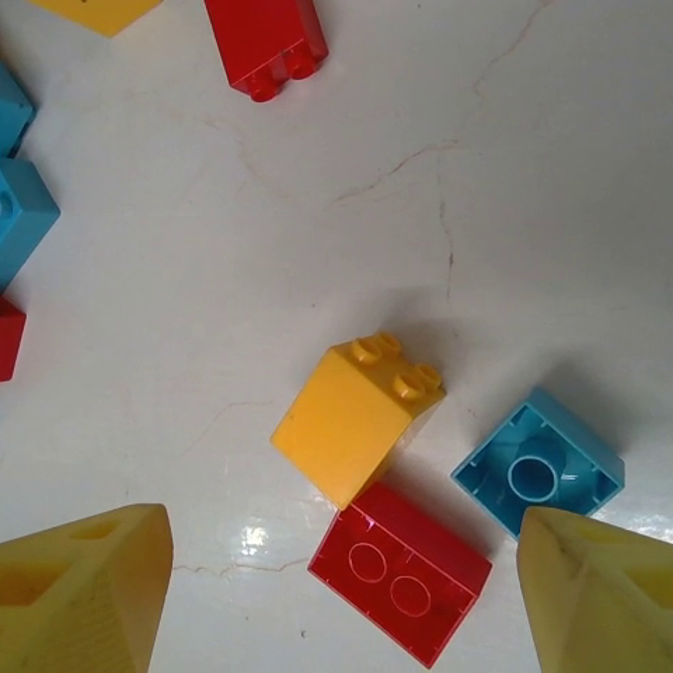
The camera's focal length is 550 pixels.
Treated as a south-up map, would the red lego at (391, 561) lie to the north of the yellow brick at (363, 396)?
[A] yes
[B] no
A
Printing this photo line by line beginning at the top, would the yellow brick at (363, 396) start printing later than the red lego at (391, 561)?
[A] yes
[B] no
B
